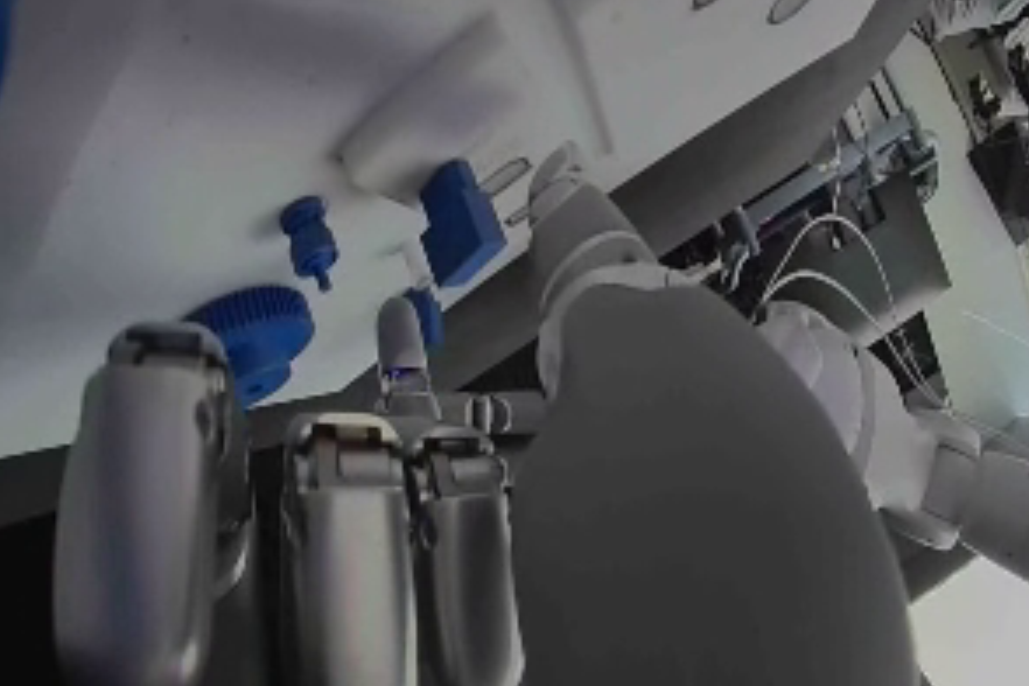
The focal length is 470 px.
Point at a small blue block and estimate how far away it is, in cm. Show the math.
Pixel: (467, 232)
Edge pixels: (424, 235), (490, 210)
Apparent size = √((490 − 424)² + (235 − 210)²) = 71 px
Actual size ≈ 2.1 cm
Distance from the camera = focal length × actual size ÷ apparent size = 470 × 2.1 ÷ 71 = 13.9 cm
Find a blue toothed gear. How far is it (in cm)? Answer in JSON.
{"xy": [264, 327], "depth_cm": 14.7}
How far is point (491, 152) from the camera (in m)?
0.14
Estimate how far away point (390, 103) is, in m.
0.11
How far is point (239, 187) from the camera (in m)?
0.10
